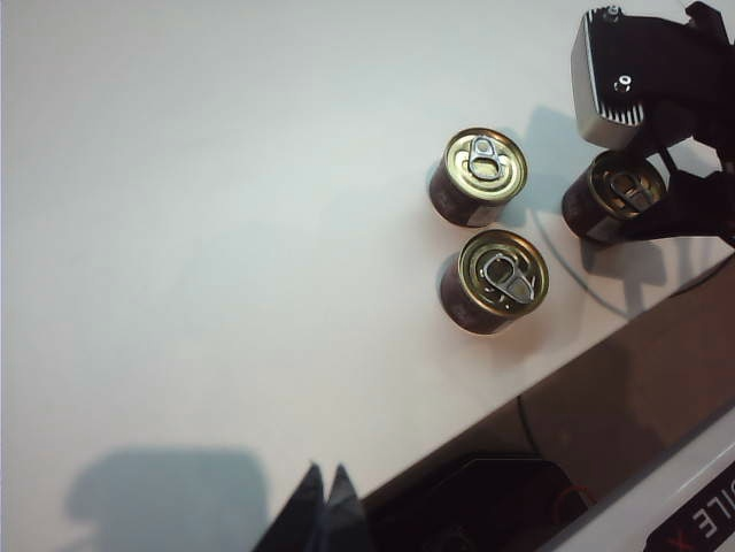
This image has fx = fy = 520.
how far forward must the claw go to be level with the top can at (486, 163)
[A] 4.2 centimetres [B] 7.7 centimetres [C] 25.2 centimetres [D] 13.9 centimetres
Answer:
[C]
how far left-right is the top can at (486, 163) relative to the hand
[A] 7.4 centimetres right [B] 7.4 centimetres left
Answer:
[A]
